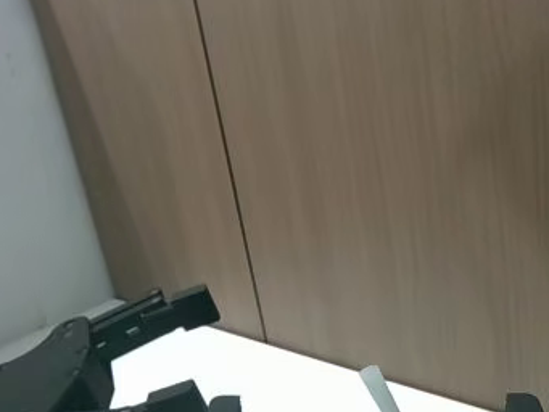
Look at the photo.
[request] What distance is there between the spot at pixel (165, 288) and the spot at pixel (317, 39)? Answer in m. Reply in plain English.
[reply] 0.495 m
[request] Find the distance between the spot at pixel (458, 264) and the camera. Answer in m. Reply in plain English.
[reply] The depth is 0.538 m.
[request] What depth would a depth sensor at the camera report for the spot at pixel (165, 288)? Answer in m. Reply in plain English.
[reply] I'd say 0.942 m.
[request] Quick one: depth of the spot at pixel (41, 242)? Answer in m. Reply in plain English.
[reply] It's 0.988 m away.
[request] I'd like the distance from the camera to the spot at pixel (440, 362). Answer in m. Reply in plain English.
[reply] It's 0.589 m away.
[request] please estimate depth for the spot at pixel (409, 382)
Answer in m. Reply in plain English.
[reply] About 0.628 m from the camera.
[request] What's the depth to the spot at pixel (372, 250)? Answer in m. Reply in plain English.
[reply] Looks like 0.608 m.
